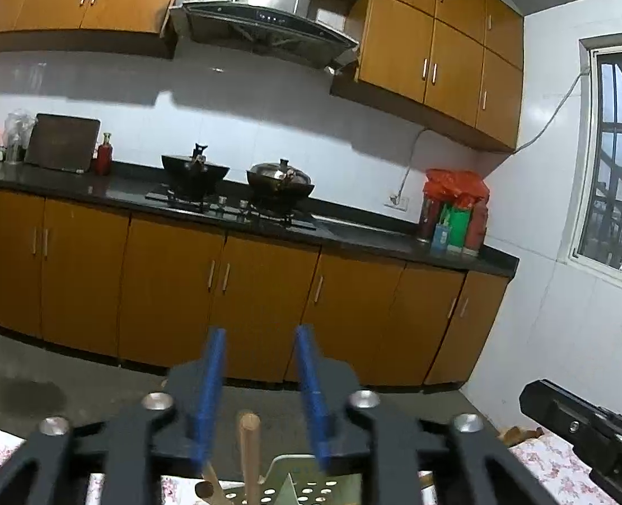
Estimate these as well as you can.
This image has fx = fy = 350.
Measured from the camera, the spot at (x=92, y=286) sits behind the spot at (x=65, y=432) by 114 centimetres.
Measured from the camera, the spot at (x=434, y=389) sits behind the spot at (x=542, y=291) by 37 centimetres.
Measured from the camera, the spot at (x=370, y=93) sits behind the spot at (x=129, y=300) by 40 centimetres.
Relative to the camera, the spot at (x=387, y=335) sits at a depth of 162 centimetres.
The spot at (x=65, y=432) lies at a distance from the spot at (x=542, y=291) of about 198 centimetres.
